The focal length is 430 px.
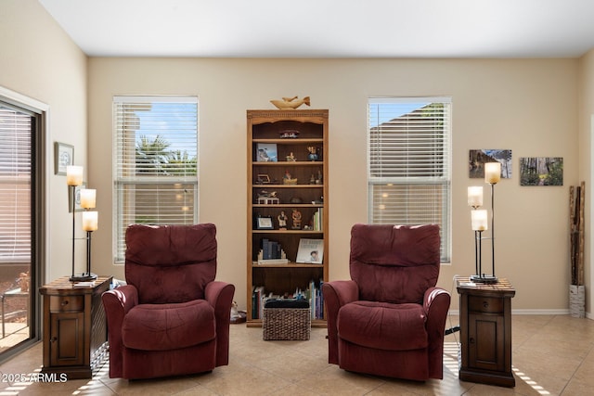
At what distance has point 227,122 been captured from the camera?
4719mm

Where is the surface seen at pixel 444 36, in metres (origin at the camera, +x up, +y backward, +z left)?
(1.57, -4.13, -1.43)

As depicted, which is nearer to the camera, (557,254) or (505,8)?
(505,8)

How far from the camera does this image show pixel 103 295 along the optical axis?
9.39 ft

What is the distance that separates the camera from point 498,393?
2736mm

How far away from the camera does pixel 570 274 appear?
4.67 metres

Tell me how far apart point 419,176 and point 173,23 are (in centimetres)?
298

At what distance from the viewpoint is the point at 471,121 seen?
4.71 m

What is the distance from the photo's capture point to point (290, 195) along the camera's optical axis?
4.69 meters

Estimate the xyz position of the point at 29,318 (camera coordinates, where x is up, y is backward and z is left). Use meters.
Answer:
(-1.02, -3.61, 2.27)

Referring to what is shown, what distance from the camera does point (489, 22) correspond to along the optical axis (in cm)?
382

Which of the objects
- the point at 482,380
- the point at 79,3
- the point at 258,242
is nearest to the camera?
the point at 482,380

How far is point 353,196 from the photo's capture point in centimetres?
473

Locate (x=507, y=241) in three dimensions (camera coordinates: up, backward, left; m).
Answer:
(-0.48, -4.71, -2.33)

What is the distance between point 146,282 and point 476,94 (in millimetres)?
3910

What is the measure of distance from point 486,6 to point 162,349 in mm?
3634

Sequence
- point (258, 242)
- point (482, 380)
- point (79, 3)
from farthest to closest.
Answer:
1. point (258, 242)
2. point (79, 3)
3. point (482, 380)

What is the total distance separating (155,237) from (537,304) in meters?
4.12

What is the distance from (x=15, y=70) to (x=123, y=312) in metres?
2.11

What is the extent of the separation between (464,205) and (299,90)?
7.32 ft

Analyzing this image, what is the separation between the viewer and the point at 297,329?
12.6ft

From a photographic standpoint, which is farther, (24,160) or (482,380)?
(24,160)

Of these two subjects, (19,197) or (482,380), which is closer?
(482,380)
